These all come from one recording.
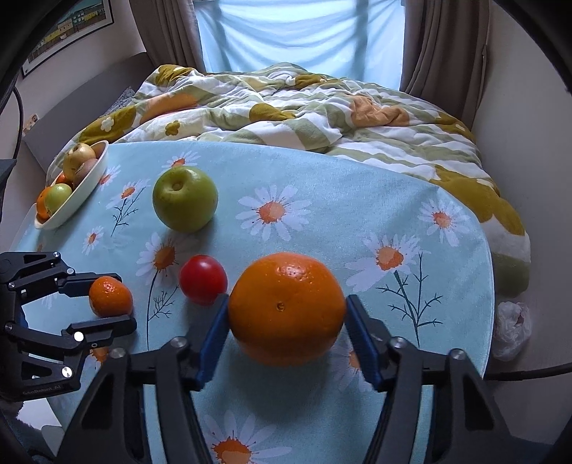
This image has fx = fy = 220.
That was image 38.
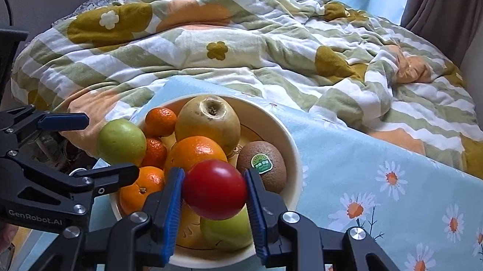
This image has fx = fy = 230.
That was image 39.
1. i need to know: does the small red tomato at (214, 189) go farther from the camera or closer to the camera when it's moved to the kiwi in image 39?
farther
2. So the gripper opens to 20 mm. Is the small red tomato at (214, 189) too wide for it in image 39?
yes
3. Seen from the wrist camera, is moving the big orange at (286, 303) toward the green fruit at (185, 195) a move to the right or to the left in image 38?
left
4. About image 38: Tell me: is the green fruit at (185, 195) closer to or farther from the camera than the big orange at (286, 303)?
farther
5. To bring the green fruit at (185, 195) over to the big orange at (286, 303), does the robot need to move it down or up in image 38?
down
